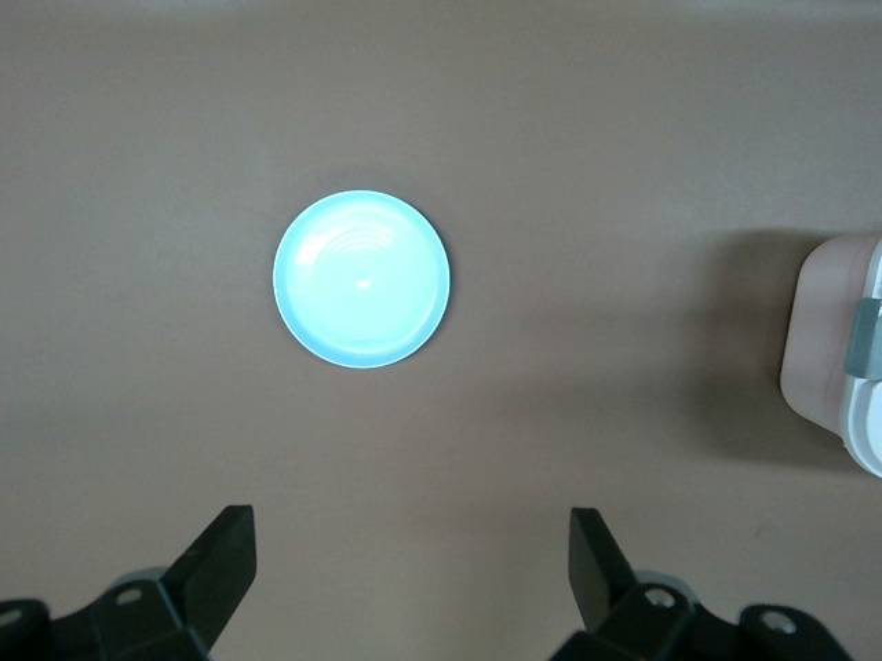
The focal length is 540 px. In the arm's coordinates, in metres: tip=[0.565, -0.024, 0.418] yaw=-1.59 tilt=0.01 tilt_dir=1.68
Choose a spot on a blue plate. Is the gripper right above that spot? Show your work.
Blue plate: at (360, 278)
Going straight down, the gripper lands at: (440, 359)
Gap right in the image ≈ -0.084 m
Gap up in the image ≈ 0.088 m
Image right, in the arm's axes = (cos(yaw), sin(yaw)) = (cos(-1.59), sin(-1.59)) = (-0.019, -1.000)
Image up, in the arm's axes = (-sin(yaw), cos(yaw)) = (1.000, -0.019)
Move = gap right * image right + gap up * image up = -0.084 * (-0.019, -1.000) + 0.088 * (1.000, -0.019) = (0.090, 0.082) m
New position = tip + move = (0.565, -0.024) + (0.090, 0.082) = (0.655, 0.058) m
Distance to move = sqrt(0.090^2 + 0.082^2) = 0.122 m
Lined up (within 0.02 m)? 0.122 >= 0.02, so no
